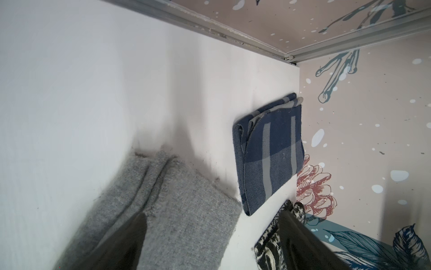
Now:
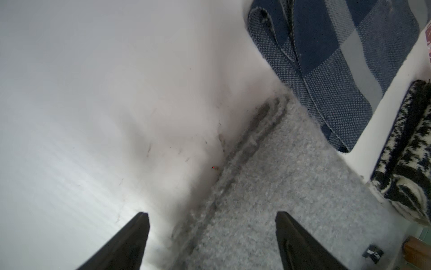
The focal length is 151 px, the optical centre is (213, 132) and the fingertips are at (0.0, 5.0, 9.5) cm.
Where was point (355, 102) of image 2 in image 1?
[260, 189]
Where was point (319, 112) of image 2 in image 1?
[244, 185]
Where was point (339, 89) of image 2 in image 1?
[256, 178]
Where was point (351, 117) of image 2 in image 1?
[256, 196]
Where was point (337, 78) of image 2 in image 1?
[256, 172]
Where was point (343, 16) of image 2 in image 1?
[267, 148]
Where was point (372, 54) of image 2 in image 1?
[272, 171]
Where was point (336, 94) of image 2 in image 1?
[254, 180]
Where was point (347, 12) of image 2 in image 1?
[268, 148]
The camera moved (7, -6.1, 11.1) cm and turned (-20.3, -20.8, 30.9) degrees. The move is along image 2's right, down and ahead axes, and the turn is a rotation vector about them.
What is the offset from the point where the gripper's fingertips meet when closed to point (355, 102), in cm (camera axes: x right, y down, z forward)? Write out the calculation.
Match in image 1: (260, 189)
Lens distortion: small, but non-square pixels can throw off triangulation
Depth by eye ~ 18.6 cm
Right of the camera ~ 17.6 cm
Down from the camera ~ -3.4 cm
From the fingertips = (right, down, depth) - fingertips = (17.6, -3.4, 18.6) - (0.0, 5.0, 9.5) = (17.6, -8.4, 9.1) cm
Between the fingers? no
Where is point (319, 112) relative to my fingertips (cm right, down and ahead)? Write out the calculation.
Match in image 1: (244, 185)
Lens distortion: small, but non-square pixels can throw off triangulation
Depth by eye ~ 18.5 cm
Right of the camera ~ 13.1 cm
Down from the camera ~ -2.3 cm
From the fingertips = (right, down, depth) - fingertips = (13.1, -2.3, 18.5) - (0.0, 5.0, 9.5) = (13.1, -7.3, 9.0) cm
Between the fingers? no
